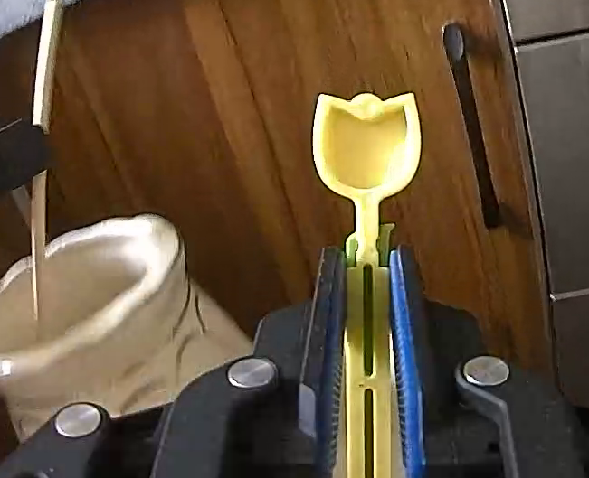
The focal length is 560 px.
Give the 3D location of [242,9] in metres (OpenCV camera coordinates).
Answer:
(-0.039, -0.160, 0.368)

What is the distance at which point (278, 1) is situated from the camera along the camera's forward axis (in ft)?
1.174

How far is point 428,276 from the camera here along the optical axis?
44.4 centimetres

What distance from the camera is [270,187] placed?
44.1 cm

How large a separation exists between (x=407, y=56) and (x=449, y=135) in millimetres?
64

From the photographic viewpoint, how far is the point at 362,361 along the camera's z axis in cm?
11.7

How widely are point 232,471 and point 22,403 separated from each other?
0.353ft

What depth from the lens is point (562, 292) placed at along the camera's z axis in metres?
0.423

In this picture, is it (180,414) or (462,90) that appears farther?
(462,90)

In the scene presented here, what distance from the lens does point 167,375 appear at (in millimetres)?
156

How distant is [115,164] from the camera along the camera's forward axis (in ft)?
1.563

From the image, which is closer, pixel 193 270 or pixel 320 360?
pixel 320 360

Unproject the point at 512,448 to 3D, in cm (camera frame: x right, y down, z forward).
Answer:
(2.7, 2.9, 6.6)

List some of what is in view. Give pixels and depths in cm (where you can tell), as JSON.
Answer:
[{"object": "slotted yellow plastic spoon", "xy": [366, 162], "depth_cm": 13.8}, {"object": "pale thin chopstick", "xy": [51, 44]}]

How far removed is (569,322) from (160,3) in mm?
422

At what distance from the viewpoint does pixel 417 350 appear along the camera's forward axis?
9.1cm

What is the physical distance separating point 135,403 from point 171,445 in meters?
0.085

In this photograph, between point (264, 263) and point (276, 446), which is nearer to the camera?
point (276, 446)
